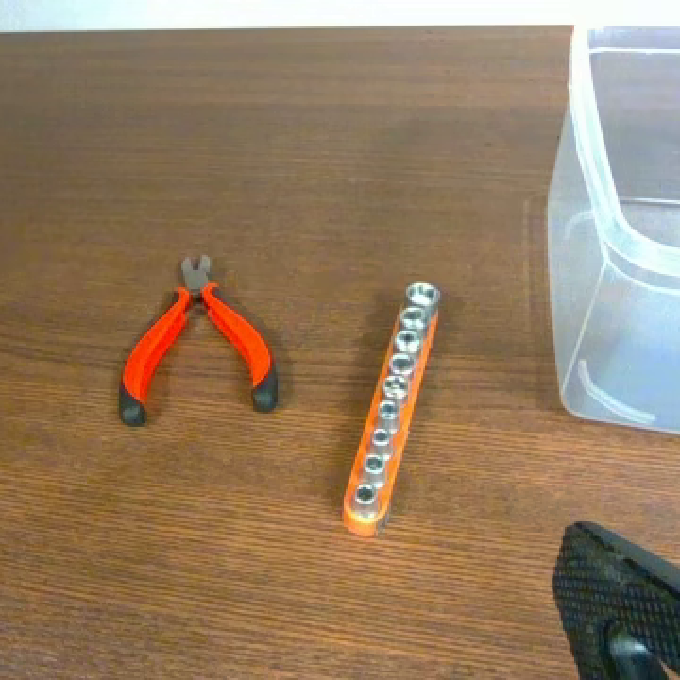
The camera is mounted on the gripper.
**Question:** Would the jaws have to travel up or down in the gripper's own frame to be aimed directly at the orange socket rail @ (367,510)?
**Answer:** down

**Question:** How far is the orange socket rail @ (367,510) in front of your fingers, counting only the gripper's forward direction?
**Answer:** 106mm

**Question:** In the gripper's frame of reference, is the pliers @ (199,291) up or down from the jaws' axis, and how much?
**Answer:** 45mm down

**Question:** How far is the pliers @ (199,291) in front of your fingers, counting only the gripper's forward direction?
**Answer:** 229mm

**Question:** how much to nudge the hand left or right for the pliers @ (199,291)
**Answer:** 37mm left

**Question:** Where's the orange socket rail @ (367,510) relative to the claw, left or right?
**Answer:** right

